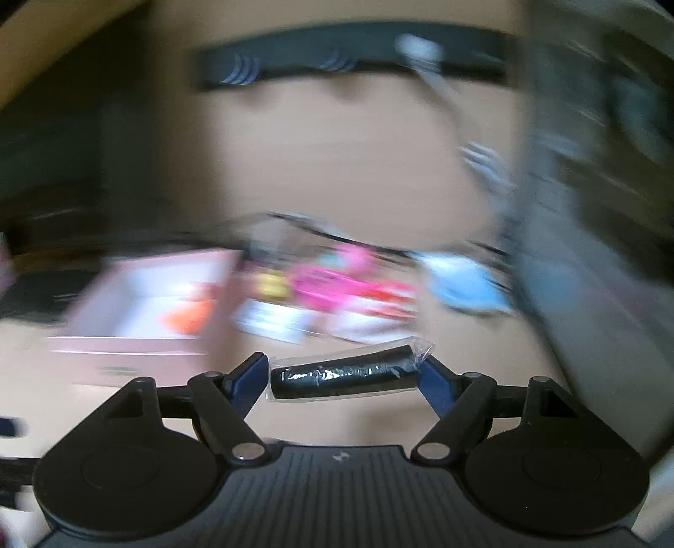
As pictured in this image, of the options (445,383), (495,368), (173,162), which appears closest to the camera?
(445,383)

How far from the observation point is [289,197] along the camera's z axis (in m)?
0.49

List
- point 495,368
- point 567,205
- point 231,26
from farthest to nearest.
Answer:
point 231,26 → point 495,368 → point 567,205

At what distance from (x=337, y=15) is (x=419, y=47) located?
14.7 cm

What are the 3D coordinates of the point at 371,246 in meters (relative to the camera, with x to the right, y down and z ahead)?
(0.045, -0.059, 0.468)

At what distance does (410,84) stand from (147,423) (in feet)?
1.56

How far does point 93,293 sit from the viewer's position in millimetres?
332

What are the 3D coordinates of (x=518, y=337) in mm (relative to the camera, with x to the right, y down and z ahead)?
(209, 60, 325)

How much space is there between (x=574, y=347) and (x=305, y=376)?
0.775ft

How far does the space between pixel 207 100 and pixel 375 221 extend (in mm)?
351

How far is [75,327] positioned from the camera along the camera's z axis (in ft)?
0.94

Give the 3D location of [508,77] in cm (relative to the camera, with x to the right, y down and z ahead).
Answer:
(24.4, -30.3, 33.6)

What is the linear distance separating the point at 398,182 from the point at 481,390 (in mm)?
417

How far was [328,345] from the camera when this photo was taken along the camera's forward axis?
13.23 inches

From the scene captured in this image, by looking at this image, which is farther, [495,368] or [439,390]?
[495,368]

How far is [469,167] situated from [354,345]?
0.31 metres

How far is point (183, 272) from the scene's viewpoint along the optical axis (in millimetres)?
416

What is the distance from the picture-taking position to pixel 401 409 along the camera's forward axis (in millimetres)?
256

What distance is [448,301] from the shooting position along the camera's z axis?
37.4cm

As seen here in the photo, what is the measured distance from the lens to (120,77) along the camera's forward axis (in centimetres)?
30.8

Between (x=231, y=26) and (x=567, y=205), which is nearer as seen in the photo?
(x=567, y=205)

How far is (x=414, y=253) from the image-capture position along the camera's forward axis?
1.487 feet

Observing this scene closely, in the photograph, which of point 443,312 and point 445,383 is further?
point 443,312
